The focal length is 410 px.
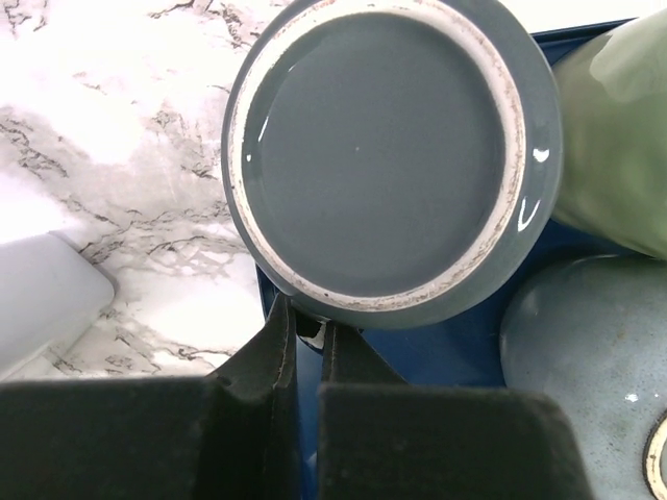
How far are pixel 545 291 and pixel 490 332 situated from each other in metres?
0.044

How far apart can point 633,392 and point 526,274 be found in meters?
0.078

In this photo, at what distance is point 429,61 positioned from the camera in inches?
3.78

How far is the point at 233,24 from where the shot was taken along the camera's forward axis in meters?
0.174

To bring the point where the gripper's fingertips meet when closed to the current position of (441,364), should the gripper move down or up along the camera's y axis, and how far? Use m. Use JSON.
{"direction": "down", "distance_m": 0.037}

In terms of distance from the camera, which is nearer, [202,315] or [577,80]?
[577,80]

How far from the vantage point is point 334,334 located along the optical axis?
0.104 metres

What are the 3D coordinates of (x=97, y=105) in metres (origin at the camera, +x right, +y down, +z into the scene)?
(-0.108, -0.068, 0.183)

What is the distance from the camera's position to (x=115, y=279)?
203mm

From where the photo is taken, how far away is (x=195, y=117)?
0.184 meters

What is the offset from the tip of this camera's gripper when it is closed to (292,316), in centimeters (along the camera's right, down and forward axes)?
(-0.6, -0.1, -3.0)

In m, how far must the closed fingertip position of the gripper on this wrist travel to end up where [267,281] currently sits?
0.058

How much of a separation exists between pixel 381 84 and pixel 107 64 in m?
0.144

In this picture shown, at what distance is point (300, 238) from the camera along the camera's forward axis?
11.0cm

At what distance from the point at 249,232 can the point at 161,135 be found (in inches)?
4.14

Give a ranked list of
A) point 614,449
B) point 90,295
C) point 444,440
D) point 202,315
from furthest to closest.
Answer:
point 202,315, point 90,295, point 614,449, point 444,440

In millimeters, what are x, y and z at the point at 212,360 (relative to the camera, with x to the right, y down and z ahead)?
(-65, 56, 214)

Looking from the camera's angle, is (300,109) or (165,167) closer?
(300,109)

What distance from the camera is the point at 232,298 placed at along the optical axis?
0.205m

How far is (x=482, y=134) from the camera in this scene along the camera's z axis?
94 millimetres

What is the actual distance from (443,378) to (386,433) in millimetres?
195

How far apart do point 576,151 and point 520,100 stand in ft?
0.187

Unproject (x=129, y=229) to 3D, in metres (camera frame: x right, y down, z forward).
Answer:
(-0.100, -0.012, 0.197)

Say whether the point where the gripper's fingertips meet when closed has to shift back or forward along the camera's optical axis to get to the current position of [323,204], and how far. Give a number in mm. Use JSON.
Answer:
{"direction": "back", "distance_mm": 42}

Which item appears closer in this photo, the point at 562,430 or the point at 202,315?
the point at 562,430

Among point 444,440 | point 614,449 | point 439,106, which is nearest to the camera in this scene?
point 444,440

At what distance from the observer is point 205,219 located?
0.641 ft
